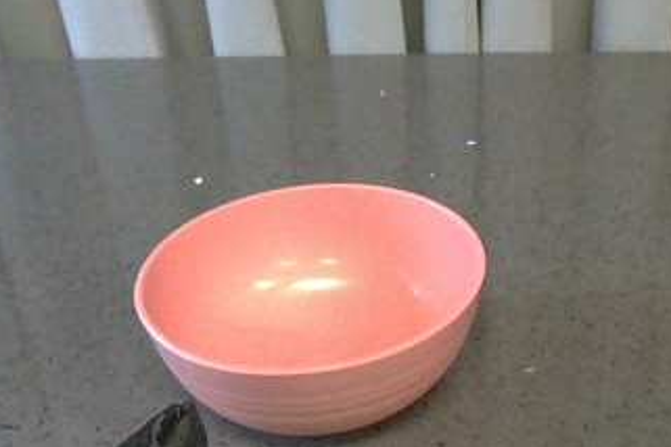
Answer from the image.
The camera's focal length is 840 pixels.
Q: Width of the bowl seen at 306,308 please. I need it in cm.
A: 12.2 centimetres
